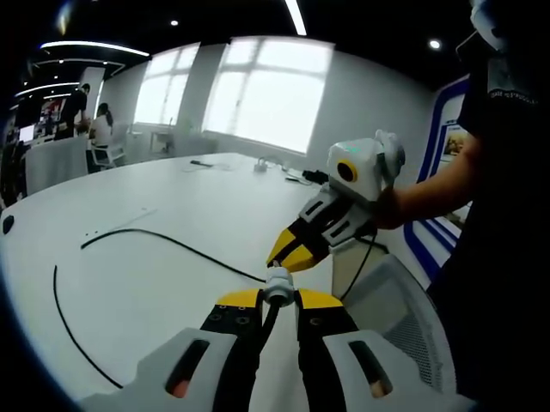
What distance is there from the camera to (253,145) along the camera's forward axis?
8.081 feet

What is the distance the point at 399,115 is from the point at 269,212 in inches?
85.57

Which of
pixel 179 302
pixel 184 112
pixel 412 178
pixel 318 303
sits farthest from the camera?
pixel 184 112

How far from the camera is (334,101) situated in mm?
1927

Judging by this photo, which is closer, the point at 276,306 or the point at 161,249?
the point at 276,306

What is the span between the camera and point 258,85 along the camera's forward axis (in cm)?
218.7

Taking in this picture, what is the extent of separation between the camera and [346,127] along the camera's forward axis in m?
1.981

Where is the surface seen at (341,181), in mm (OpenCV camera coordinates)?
(74, -31, 203)

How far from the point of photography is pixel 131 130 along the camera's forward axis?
2.430m

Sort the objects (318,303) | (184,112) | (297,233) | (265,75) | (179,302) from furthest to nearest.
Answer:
1. (184,112)
2. (265,75)
3. (179,302)
4. (297,233)
5. (318,303)

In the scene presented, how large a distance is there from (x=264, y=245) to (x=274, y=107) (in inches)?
89.31

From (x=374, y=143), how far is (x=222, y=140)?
2.790m

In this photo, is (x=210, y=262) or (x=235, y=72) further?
(x=235, y=72)

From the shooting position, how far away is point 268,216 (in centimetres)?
69.5

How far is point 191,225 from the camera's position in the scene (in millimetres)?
498

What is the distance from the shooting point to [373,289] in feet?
0.997

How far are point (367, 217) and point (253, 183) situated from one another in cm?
93.2

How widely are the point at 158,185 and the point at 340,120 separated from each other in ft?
6.862

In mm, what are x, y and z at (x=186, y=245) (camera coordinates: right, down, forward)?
(-229, 95, 408)

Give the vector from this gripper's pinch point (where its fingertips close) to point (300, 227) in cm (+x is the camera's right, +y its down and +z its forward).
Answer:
(2.3, -3.5, 10.6)

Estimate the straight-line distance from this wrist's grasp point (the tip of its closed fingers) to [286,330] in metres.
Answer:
0.221

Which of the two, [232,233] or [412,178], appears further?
[412,178]

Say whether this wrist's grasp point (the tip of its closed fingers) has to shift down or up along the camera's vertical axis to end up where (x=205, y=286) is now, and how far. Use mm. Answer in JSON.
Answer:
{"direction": "down", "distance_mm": 97}

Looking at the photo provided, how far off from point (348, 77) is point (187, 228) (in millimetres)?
2451

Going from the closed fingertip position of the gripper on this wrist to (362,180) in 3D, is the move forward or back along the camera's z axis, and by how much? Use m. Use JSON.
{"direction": "forward", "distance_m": 0.055}

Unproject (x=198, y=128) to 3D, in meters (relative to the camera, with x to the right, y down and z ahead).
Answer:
(-1.365, -1.354, 2.663)

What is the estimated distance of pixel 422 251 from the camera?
140.6 cm
